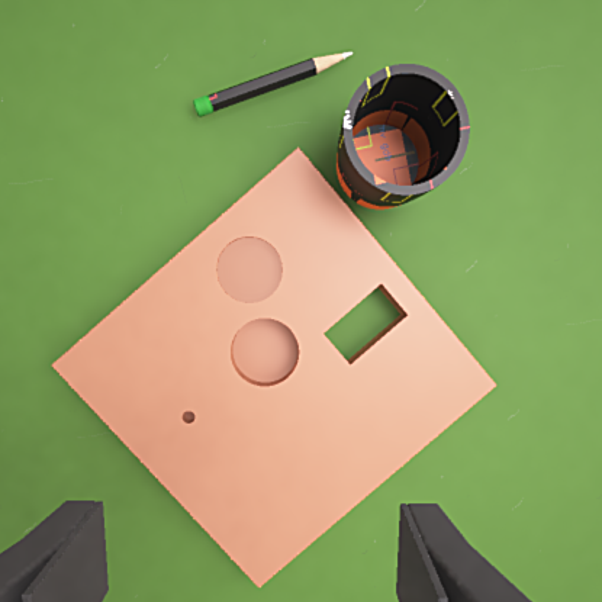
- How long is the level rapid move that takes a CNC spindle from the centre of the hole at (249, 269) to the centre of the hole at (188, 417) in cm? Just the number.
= 9.4
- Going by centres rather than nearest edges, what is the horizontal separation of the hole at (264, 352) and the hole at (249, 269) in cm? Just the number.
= 4.9
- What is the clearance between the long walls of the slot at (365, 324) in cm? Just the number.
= 2.5
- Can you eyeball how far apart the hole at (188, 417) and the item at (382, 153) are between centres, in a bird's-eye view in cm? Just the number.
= 19.0
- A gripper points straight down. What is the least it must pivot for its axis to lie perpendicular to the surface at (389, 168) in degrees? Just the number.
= 0
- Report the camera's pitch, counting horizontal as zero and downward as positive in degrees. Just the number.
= 87
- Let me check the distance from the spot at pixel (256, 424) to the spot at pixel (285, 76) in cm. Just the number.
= 20.4
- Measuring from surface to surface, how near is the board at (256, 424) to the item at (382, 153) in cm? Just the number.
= 0.6
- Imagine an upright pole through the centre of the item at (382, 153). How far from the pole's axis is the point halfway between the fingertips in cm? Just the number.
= 15.6
